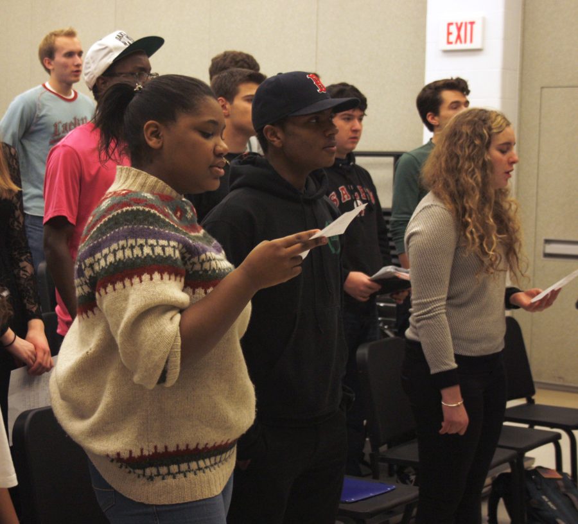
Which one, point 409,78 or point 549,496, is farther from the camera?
point 409,78

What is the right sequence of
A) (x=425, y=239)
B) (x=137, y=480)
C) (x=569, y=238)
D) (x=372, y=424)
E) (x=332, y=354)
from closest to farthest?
(x=137, y=480), (x=332, y=354), (x=425, y=239), (x=372, y=424), (x=569, y=238)

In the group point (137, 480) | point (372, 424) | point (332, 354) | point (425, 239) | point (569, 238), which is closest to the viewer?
point (137, 480)

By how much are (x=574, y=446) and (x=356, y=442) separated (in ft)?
3.31

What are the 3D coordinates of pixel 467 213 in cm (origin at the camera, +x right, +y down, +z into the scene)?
(56, -15, 261)

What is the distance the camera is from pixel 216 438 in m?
1.55

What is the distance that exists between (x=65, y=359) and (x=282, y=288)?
709 millimetres

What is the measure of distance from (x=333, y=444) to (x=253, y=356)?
0.32 meters

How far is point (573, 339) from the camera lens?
5.93 metres

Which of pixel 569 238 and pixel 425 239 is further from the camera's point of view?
pixel 569 238

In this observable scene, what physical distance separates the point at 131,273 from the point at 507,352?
3.05 metres

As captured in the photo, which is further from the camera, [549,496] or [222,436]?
[549,496]

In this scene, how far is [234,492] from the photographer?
2.12 m

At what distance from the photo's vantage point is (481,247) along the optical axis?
8.54 ft

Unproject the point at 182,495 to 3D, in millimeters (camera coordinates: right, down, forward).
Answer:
(-192, 423, 1520)

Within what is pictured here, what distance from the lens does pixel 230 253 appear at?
83.8 inches

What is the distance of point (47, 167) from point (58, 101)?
2634 millimetres

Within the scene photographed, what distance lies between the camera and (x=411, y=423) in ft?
11.4

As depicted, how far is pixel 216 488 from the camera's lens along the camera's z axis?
5.12 feet

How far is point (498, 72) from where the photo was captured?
571cm

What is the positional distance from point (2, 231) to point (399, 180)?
2251mm

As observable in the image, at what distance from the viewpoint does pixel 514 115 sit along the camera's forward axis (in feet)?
19.3

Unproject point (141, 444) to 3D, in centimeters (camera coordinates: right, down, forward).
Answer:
(-26, 33, 150)
